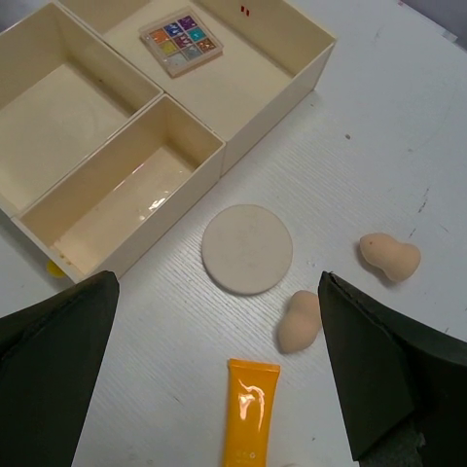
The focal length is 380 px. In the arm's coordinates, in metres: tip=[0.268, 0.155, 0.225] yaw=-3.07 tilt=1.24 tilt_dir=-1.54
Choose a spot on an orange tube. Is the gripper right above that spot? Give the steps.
Orange tube: pixel (251, 378)
Going straight down, the gripper lands at: (203, 337)
Offset right in the picture ≈ 0.043 m
Offset up in the picture ≈ -0.036 m
Picture right, in the arm's axes = (cos(yaw), sin(yaw)) = (cos(-3.07), sin(-3.07)) = (-0.997, -0.072)
Picture up, in the arm's axes = (-sin(yaw), cos(yaw)) = (0.072, -0.997)
Move = offset right × picture right + offset up × picture up = 0.043 × (-0.997, -0.072) + (-0.036) × (0.072, -0.997) = (-0.045, 0.033) m
New position = tip + move = (0.268, 0.155) + (-0.045, 0.033) = (0.223, 0.188) m
Distance to move = √((-0.045)² + 0.033²) = 0.056 m
Lined up (within 0.02 m)? 0.056 ≥ 0.02, so no
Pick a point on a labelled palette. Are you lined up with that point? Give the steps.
Labelled palette: pixel (178, 39)
Going straight down, the gripper lands at: (203, 337)
Offset right in the picture ≈ -0.040 m
Offset up in the picture ≈ 0.330 m
Picture right, in the arm's axes = (cos(yaw), sin(yaw)) = (cos(-3.07), sin(-3.07)) = (-0.997, -0.072)
Picture up, in the arm's axes = (-sin(yaw), cos(yaw)) = (0.072, -0.997)
Move = offset right × picture right + offset up × picture up = -0.040 × (-0.997, -0.072) + 0.330 × (0.072, -0.997) = (0.064, -0.326) m
New position = tip + move = (0.268, 0.155) + (0.064, -0.326) = (0.332, -0.171) m
Distance to move = √(0.064² + (-0.326)²) = 0.332 m
Lined up (within 0.02 m)? 0.332 ≥ 0.02, so no
